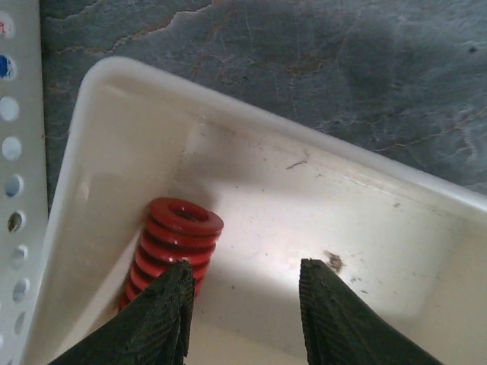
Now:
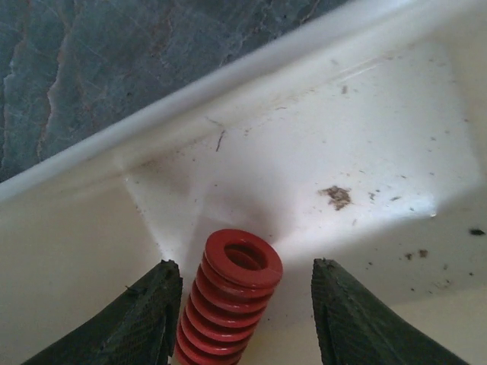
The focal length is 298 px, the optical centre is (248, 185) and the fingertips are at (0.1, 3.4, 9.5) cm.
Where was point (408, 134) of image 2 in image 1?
[404, 259]
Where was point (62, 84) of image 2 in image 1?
[197, 19]
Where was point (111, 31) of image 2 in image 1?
[274, 26]
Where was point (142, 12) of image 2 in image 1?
[309, 39]
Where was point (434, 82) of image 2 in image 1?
[441, 243]
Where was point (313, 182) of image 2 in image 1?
[328, 242]
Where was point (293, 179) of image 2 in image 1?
[319, 230]
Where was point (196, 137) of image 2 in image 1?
[283, 147]
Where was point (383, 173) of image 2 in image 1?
[371, 271]
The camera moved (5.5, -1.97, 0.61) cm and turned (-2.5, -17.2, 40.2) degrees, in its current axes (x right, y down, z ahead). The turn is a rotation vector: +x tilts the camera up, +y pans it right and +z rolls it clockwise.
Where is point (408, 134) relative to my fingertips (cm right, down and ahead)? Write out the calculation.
Match in image 1: (404, 259)
Lens distortion: small
Without the rotation = (404, 259) rotated by (2.5, 17.2, -40.2) degrees = (547, 80)
Shift in x = 547 - 408 = 139 px
Pixels from centre = 547 - 248 = 299 px
Depth = (focal length * move right - pixels from centre * move ahead) / shift = (298 * 5.5 - 299 * 0.61) / 139 = (1639 - 182.39) / 139 = 1456.61 / 139 = 10.5 cm
Right of the camera = (x - centre x) * depth / focal length = (408 - 248) * 10.5 / 298 = 5.6 cm
Down from the camera = (y - centre y) * depth / focal length = (134 - 185) * 10.5 / 298 = -1.8 cm
From the fingertips = (right, down, depth) - fingertips = (5.6, -1.8, 10.5) - (0.1, 3.4, 9.5) = (5.5, -5.2, 1.0) cm
Between the fingers? no
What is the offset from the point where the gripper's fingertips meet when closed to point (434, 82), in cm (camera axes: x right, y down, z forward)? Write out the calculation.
Match in image 1: (441, 243)
Lens distortion: small
Without the rotation = (441, 243) rotated by (2.5, 17.2, -40.2) degrees = (582, 29)
Shift in x = 582 - 434 = 148 px
Pixels from centre = 582 - 248 = 334 px
Depth = (focal length * move right - pixels from centre * move ahead) / shift = (298 * 5.5 - 334 * 0.61) / 148 = (1639 - 203.74) / 148 = 1435.26 / 148 = 9.7 cm
Right of the camera = (x - centre x) * depth / focal length = (434 - 248) * 9.7 / 298 = 6.1 cm
Down from the camera = (y - centre y) * depth / focal length = (82 - 185) * 9.7 / 298 = -3.4 cm
From the fingertips = (right, down, depth) - fingertips = (6.1, -3.4, 9.7) - (0.1, 3.4, 9.5) = (6.0, -6.8, 0.2) cm
Between the fingers? no
